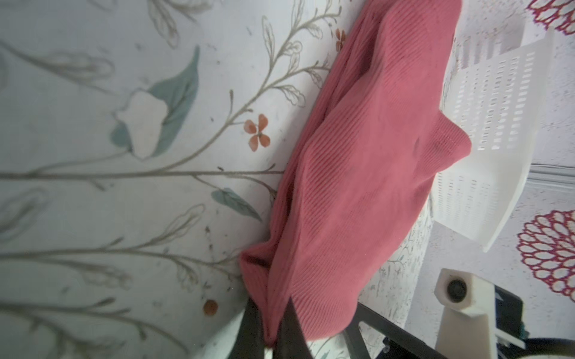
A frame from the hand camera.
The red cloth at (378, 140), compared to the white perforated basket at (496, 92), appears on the left side in the image.
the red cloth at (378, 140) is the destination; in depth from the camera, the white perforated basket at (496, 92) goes closer
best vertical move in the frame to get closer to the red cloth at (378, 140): up
